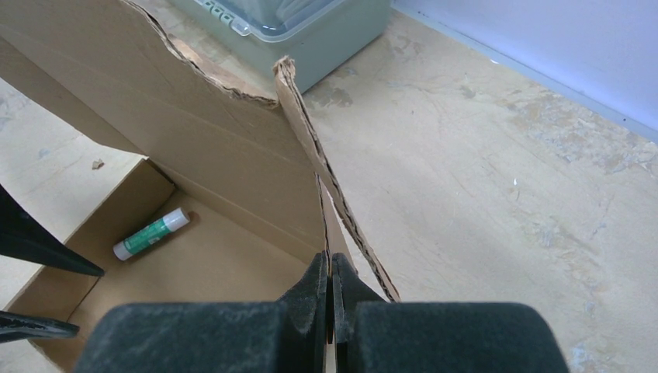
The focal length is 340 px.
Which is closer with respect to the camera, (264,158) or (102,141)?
(264,158)

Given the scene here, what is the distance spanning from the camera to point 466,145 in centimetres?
39.6

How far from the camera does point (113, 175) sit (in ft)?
1.409

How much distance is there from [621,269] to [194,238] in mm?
432

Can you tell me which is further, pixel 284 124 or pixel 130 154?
pixel 130 154

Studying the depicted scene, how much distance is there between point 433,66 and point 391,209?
0.223 meters

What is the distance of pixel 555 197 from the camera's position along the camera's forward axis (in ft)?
1.164

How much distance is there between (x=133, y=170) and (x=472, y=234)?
0.358m

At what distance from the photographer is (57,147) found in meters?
0.462

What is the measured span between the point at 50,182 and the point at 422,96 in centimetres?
49.8

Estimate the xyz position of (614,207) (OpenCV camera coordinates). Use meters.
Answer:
(0.289, 0.018, 0.344)

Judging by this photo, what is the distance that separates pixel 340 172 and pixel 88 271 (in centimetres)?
25.7

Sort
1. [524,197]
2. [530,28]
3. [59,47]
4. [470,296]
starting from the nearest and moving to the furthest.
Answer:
[59,47] < [470,296] < [524,197] < [530,28]

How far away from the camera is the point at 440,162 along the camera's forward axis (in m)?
0.389

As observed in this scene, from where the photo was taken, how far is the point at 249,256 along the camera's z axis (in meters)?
0.358

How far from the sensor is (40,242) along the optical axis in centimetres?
23.8

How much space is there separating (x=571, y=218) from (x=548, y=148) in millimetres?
87

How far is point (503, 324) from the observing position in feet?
0.113

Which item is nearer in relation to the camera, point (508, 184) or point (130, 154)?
point (508, 184)

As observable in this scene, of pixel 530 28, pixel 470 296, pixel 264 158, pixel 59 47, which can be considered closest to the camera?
pixel 264 158

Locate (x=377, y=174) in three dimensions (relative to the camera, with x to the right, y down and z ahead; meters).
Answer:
(0.049, -0.018, 0.390)

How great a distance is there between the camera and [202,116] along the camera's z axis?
157 mm

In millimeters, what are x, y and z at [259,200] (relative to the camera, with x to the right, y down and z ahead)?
(-53, 8, 236)
